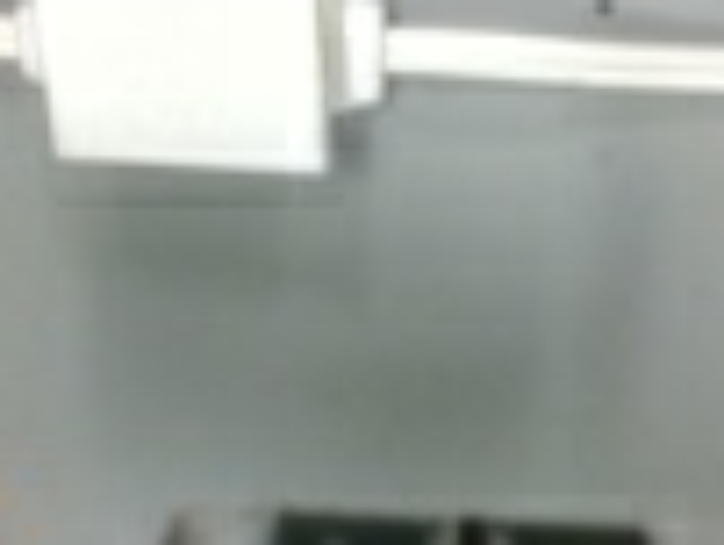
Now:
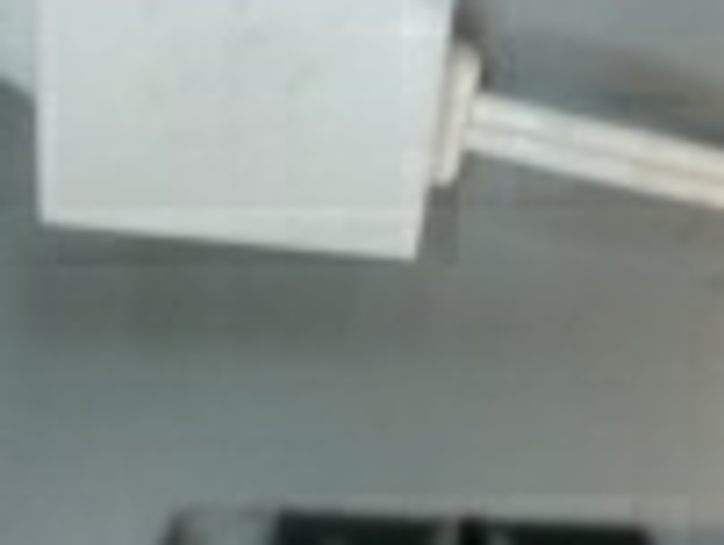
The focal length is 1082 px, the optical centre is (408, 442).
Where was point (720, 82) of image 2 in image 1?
out of view
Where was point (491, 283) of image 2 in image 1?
[427, 190]
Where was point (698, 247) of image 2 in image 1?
[585, 130]
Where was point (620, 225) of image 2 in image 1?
[519, 123]
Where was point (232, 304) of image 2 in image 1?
[224, 246]
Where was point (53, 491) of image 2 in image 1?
[102, 437]
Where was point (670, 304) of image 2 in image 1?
[572, 182]
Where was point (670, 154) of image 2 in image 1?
[541, 50]
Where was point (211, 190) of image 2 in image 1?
[192, 124]
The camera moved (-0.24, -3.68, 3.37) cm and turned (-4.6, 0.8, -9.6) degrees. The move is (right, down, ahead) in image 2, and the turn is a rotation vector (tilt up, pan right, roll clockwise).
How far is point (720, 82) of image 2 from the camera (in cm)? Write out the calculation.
Same point in image 1: out of view, so can't triangulate
Depth ≈ 14.0 cm
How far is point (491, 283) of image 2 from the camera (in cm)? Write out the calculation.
Same point in image 1: (427, 190)
Lens distortion: small
With the camera's turn undone = (427, 190) rotated by (4.6, -0.8, 9.6) degrees = (462, 103)
Shift in y = 103 − 283 = -180 px
Pixels from centre = 103 − 442 = -339 px
Depth = (focal length × move down − pixels from centre × move ahead) / shift = (1082 × (-3.68) − (-339) × 3.37) / (-180) = (-3981.76 − (-1142.43)) / (-180) = -2839.33 / (-180) = 15.8 cm
